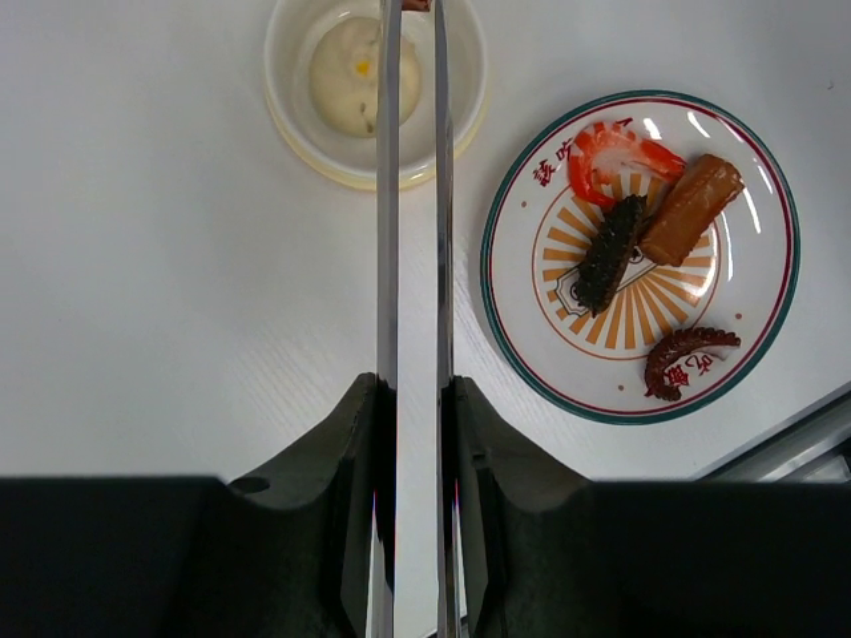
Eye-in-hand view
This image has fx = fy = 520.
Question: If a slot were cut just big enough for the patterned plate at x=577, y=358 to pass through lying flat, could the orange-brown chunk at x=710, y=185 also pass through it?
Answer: yes

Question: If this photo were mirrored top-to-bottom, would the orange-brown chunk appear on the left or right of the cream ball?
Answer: right

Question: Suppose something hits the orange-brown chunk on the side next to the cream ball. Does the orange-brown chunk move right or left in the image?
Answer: right

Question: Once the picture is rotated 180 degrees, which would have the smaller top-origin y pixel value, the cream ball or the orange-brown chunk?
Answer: the orange-brown chunk

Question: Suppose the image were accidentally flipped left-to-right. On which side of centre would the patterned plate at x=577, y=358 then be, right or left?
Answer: left

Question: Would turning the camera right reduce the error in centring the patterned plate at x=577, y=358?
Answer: yes

